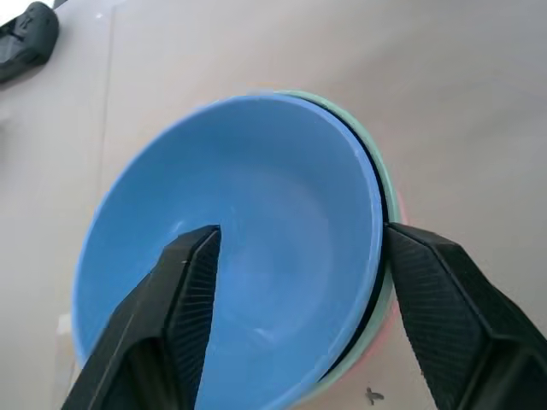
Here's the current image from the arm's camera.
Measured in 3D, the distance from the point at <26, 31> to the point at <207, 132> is 52 centimetres.
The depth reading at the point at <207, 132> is 16 centimetres.
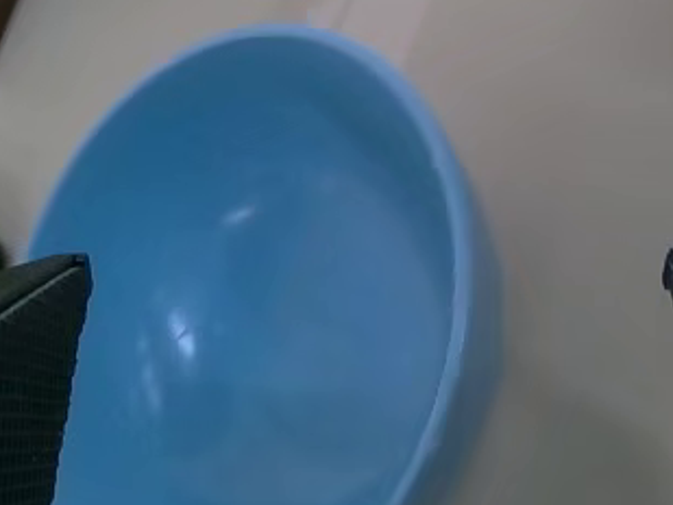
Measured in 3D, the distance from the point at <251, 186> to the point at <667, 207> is 11 centimetres.
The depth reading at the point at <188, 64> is 22 centimetres.
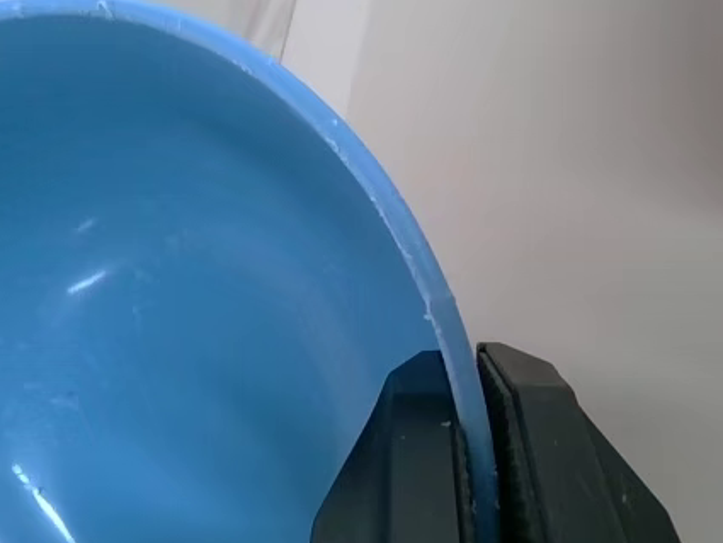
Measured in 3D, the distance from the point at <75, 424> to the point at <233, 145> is 7 centimetres.
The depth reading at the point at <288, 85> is 7 centimetres.
